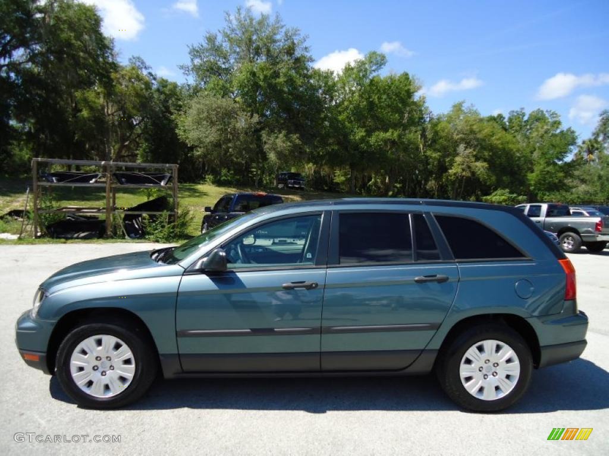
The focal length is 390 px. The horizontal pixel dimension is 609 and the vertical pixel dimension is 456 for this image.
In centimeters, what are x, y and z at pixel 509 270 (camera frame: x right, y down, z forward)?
(178, 37, 342)

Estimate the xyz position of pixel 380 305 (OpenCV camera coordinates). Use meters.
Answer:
(0.63, 0.64, 3.27)

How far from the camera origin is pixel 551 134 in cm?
5434

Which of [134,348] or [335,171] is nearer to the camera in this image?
[134,348]

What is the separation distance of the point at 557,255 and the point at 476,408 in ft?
5.08

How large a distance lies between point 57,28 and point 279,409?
32.1 metres

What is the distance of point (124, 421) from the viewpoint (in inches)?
122

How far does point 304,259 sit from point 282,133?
2836cm

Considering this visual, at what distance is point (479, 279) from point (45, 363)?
3728 millimetres

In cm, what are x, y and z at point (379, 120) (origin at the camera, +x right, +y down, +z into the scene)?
(752, -1082, 3969)

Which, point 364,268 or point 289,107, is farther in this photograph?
point 289,107

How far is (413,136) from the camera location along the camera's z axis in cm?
4112

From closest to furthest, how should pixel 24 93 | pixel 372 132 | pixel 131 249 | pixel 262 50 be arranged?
1. pixel 131 249
2. pixel 24 93
3. pixel 262 50
4. pixel 372 132

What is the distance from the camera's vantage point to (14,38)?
26.1 meters

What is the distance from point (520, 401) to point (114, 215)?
13995 millimetres

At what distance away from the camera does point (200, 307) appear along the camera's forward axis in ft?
10.6

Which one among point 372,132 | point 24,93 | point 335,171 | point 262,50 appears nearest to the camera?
point 24,93

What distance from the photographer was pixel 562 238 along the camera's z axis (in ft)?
49.3

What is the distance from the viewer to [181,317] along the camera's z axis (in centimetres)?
322

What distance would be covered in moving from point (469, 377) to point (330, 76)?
35.7m

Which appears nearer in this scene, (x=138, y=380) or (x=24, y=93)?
(x=138, y=380)

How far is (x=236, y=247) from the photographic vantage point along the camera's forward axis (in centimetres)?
351

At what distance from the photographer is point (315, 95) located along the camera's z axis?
33062 millimetres
